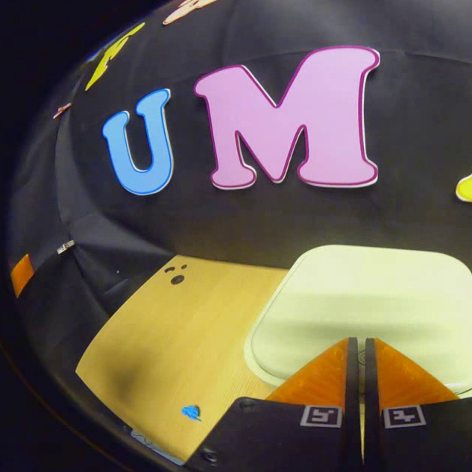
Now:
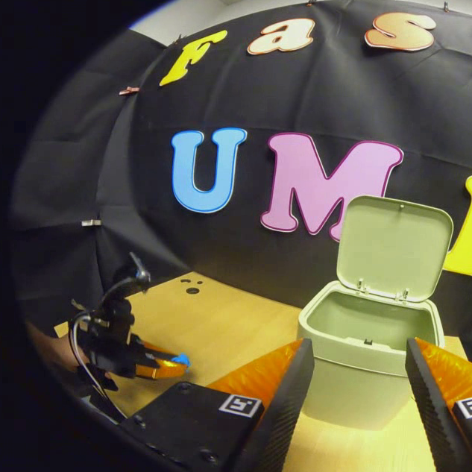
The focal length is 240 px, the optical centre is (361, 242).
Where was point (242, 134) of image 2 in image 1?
[165, 94]
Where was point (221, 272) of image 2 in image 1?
[201, 249]
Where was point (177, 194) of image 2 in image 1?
[124, 183]
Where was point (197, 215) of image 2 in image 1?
[150, 198]
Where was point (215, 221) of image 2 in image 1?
[171, 198]
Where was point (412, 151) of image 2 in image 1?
[392, 51]
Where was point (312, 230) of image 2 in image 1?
[276, 176]
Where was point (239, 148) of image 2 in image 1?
[166, 110]
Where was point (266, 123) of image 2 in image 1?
[189, 72]
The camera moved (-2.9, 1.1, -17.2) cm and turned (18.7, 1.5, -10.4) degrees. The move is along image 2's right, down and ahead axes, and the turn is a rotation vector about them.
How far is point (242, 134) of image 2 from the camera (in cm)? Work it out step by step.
Same point in image 1: (165, 94)
Lens distortion: too large to triangulate
Depth ≈ 54.3 cm
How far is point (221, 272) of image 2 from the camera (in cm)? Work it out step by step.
Same point in image 1: (201, 249)
Lens distortion: too large to triangulate
Depth ≈ 77.5 cm
